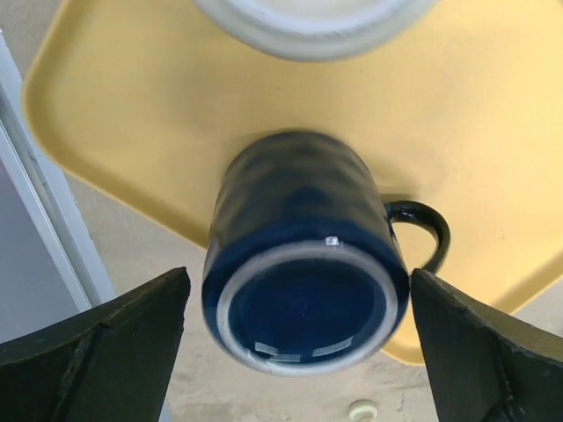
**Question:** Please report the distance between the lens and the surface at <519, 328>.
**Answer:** 8.1 centimeters

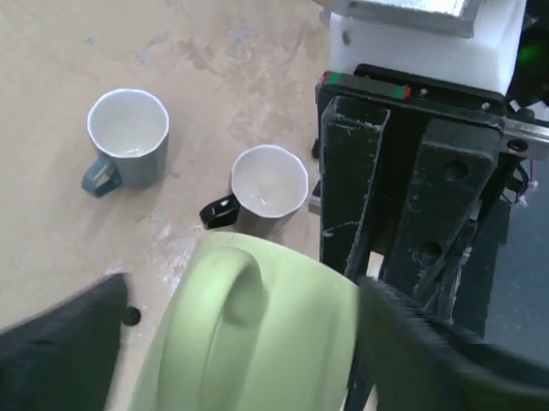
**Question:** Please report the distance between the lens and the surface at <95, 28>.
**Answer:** 62.2 centimeters

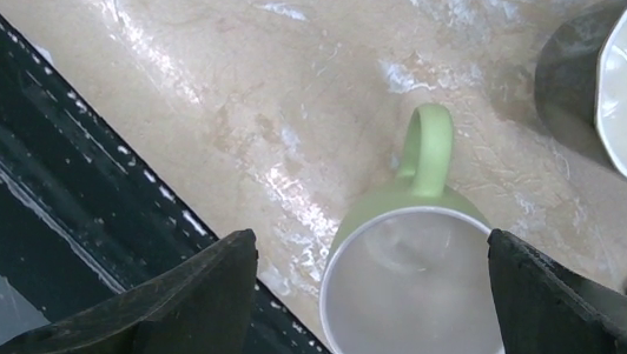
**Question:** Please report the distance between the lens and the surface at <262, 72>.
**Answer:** 28.8 centimeters

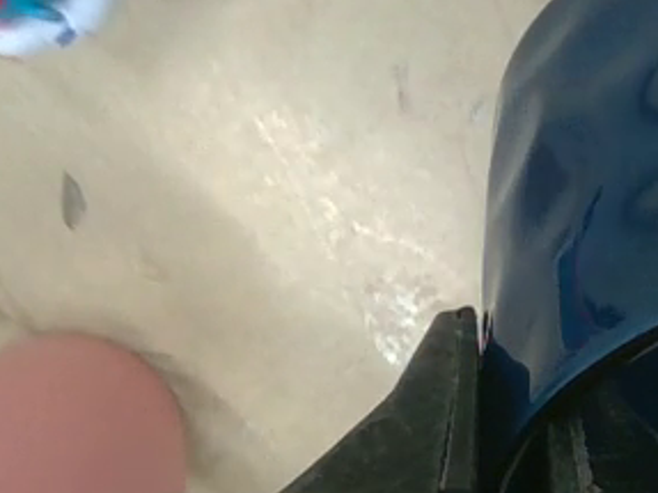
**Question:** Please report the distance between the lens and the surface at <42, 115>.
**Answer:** 26.5 centimeters

